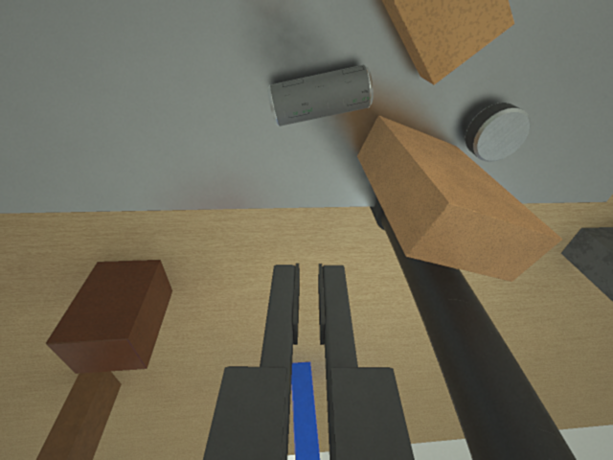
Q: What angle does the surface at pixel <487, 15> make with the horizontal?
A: 0°.
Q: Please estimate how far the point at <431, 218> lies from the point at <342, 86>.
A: 8.1 inches.
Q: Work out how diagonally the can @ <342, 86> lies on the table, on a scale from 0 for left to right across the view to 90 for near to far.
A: 10°.
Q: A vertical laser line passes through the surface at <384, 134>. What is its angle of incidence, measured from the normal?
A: 90°.
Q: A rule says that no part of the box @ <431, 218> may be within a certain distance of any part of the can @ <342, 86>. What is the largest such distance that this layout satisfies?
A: 1.4 inches.
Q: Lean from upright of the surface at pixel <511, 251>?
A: 90°.
